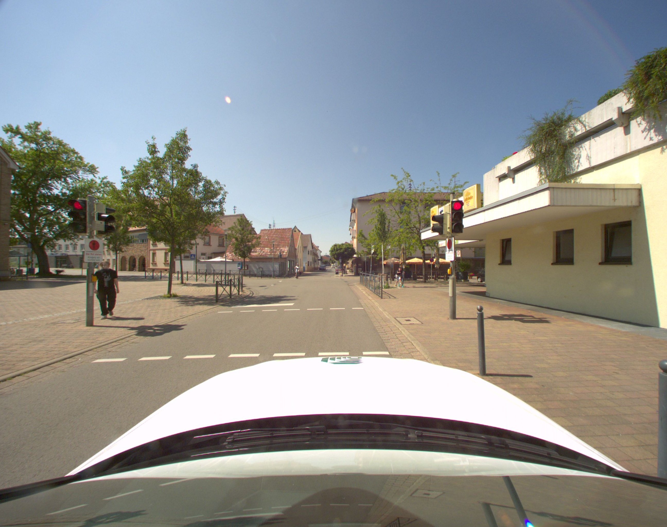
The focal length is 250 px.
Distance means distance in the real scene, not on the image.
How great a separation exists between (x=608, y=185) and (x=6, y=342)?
13052 mm

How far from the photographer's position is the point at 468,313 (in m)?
6.92

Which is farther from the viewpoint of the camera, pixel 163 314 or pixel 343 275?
pixel 343 275

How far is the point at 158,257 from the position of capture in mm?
41734

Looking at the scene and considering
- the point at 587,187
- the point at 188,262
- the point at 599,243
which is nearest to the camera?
the point at 587,187

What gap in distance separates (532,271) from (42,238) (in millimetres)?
41850

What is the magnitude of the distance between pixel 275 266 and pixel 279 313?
26.8 m

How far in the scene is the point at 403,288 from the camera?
47.9ft

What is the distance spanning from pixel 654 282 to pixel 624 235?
1288mm

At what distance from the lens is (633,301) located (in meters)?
5.67

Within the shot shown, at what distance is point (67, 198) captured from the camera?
88.4 ft

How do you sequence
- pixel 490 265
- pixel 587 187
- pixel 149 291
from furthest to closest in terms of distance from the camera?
1. pixel 149 291
2. pixel 490 265
3. pixel 587 187

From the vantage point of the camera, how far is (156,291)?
15.1 metres

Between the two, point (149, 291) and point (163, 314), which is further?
point (149, 291)

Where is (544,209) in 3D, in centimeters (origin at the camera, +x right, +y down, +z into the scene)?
(508, -128, 614)

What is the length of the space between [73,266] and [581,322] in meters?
92.5

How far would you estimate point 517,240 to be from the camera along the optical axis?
9.07 m

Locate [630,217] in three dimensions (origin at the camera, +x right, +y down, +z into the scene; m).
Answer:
(6.71, -1.01, 5.73)

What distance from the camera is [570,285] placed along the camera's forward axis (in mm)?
7143

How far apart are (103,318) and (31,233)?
31618mm

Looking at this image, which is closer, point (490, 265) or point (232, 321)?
point (232, 321)

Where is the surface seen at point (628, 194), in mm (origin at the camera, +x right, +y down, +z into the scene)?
(6518, -1505, 5611)

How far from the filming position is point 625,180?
229 inches
